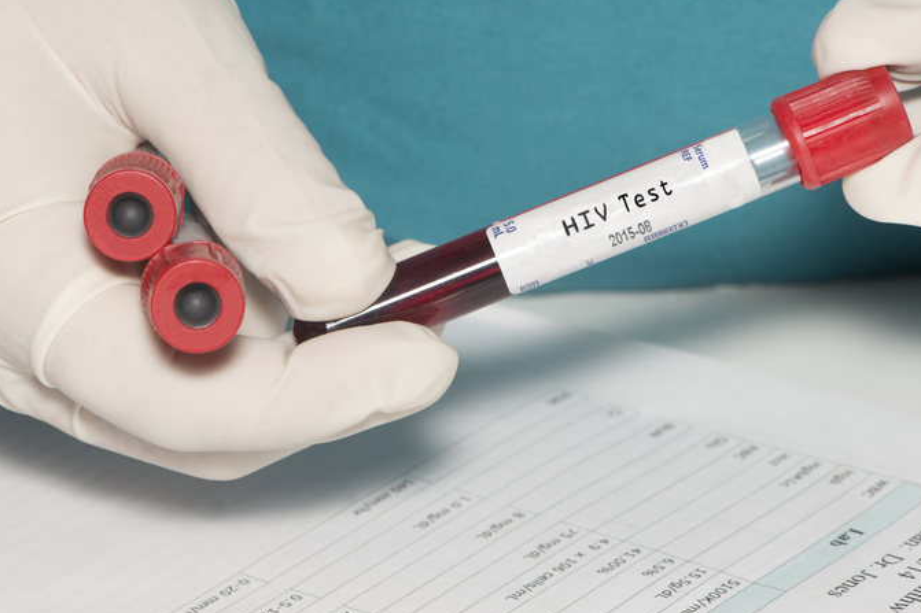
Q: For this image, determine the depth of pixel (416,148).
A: approximately 12.3 in
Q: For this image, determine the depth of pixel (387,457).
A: approximately 10.1 in
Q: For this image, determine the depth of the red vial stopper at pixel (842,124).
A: approximately 8.9 in
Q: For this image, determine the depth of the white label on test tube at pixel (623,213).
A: approximately 9.0 in
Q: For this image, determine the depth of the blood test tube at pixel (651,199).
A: approximately 9.0 in
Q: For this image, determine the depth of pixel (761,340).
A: approximately 11.6 in
